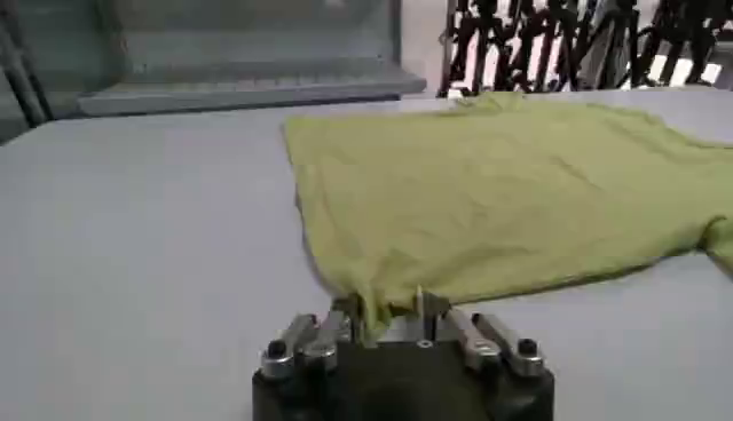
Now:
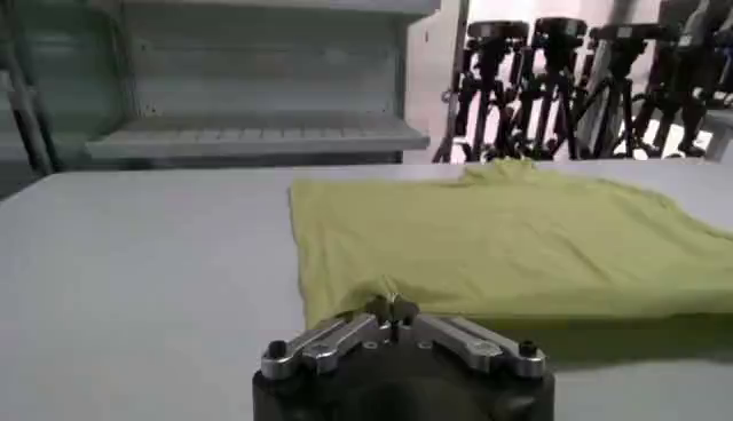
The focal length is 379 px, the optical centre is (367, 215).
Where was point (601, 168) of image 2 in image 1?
[595, 96]
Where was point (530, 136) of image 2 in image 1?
[531, 77]
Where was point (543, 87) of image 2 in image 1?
[544, 23]
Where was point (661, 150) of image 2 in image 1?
[667, 85]
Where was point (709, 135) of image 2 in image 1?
[718, 67]
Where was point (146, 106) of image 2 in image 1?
[136, 60]
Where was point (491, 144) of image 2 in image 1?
[491, 86]
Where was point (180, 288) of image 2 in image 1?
[177, 211]
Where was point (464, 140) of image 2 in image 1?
[463, 83]
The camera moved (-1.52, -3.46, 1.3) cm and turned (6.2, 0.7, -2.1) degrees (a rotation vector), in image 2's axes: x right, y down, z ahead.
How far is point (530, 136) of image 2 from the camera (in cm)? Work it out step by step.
In image 1: (531, 77)
Lens distortion: small
Corrected for the turn = (531, 77) rotated by (-6.2, -0.7, 2.1) degrees = (524, 128)
Shift in y = 128 - 136 = -8 px, too small to triangulate
Estimated depth ≈ 133.2 cm
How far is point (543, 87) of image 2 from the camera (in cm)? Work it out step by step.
In image 1: (544, 23)
Lens distortion: small
Corrected for the turn = (544, 23) rotated by (-6.2, -0.7, 2.1) degrees = (536, 79)
Shift in y = 79 - 87 = -8 px, too small to triangulate
Estimated depth ≈ 132.2 cm
